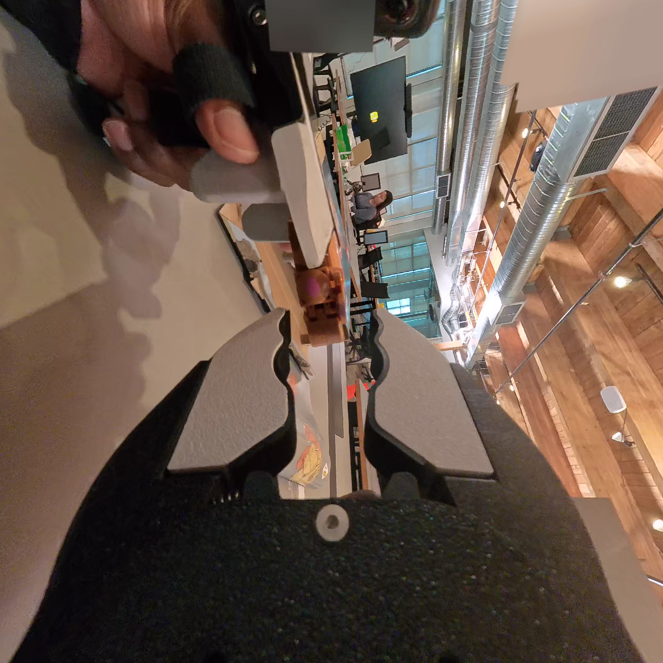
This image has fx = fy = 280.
Seen from the camera, the point at x=332, y=404 lies at a depth of 59.0 centimetres.
Seen from the camera, the point at x=251, y=139 lies at a depth of 11.4 centimetres.
Seen from the camera, the point at x=134, y=364 lies at a depth of 16.4 centimetres.
Seen from the camera, the point at x=47, y=143 lies at a depth of 13.8 centimetres.
Seen from the camera, the point at x=646, y=196 lies at a depth of 234.1 centimetres.
Seen from the camera, the point at x=65, y=117 lies at a depth of 14.7 centimetres.
The estimated depth of the point at x=7, y=116 from the camera is 12.3 centimetres.
